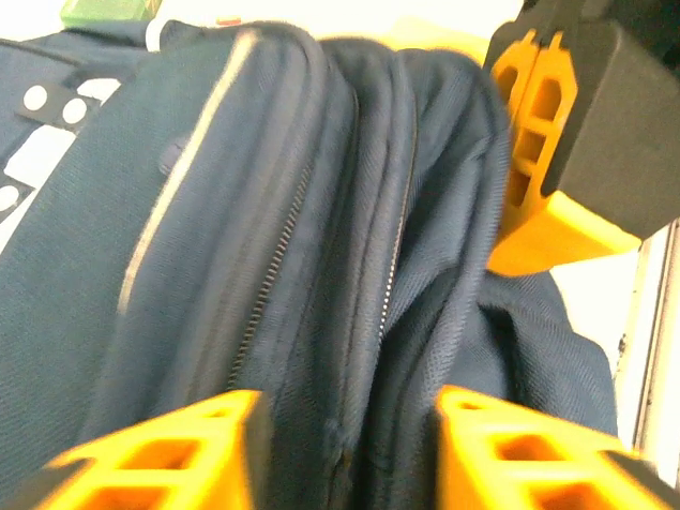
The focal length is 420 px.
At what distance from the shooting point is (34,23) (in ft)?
1.309

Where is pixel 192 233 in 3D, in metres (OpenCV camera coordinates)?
(-0.037, -0.006, 0.105)

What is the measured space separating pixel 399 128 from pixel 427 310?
0.147 ft

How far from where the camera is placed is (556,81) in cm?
9.4

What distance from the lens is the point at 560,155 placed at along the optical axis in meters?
0.093

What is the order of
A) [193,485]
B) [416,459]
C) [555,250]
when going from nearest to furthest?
[193,485] < [416,459] < [555,250]

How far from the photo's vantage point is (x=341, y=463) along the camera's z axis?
0.085 metres

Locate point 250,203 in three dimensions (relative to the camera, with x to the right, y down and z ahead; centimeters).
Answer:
(-2.2, -1.2, 10.1)

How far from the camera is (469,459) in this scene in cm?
6.1

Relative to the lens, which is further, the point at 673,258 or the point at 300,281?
the point at 673,258

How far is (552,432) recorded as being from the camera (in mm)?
68

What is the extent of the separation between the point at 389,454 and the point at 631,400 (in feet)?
0.776

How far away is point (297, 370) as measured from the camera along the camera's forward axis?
0.094 metres

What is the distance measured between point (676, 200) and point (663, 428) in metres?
0.203

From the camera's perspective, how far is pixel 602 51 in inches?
3.30

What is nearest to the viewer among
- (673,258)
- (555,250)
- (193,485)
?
(193,485)

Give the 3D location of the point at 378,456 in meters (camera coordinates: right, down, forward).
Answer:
(0.008, 0.041, 0.084)

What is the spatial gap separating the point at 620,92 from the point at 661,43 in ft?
0.057

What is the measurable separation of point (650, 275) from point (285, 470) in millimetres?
299

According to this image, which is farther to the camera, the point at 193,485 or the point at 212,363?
the point at 212,363

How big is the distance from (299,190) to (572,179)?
0.062m

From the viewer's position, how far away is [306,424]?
0.297 feet

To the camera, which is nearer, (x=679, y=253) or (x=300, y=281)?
(x=300, y=281)
